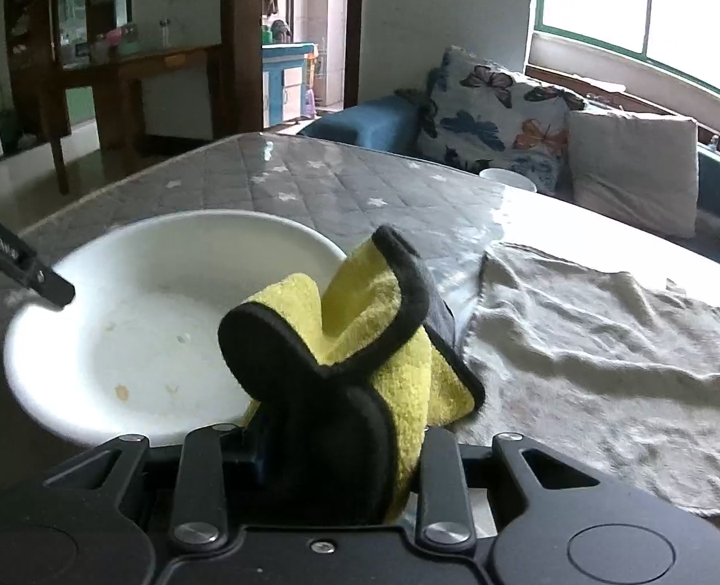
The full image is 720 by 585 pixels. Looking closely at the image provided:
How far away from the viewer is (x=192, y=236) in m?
0.291

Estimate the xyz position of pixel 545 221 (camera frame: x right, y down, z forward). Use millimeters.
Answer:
(209, -80, 446)

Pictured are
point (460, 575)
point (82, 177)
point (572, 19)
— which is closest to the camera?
point (460, 575)

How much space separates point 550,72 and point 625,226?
55.50 inches

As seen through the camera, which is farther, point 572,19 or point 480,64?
point 572,19

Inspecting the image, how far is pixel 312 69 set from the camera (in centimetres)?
302.3

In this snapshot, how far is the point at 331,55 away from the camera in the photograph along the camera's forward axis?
11.473ft

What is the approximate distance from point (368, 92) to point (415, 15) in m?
0.440

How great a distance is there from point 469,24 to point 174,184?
1.610m

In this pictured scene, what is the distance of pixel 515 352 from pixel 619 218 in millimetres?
1454

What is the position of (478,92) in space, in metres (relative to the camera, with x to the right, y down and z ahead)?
(0.464, -0.760, 1.475)

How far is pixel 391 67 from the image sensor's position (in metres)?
1.736

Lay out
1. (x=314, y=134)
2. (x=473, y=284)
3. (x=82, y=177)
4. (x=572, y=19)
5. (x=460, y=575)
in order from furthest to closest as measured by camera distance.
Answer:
1. (x=82, y=177)
2. (x=572, y=19)
3. (x=314, y=134)
4. (x=473, y=284)
5. (x=460, y=575)

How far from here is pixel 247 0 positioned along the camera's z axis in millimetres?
1843

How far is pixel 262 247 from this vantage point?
283mm

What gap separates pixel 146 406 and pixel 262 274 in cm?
11.6

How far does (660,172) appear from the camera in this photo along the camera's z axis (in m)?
1.280

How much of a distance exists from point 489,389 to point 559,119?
152.7 cm

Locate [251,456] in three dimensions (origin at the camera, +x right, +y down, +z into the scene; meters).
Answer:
(-0.022, 0.034, 0.083)

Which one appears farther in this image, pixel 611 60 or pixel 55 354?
pixel 611 60

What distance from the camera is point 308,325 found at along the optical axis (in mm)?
104

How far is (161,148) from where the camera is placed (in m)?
2.505
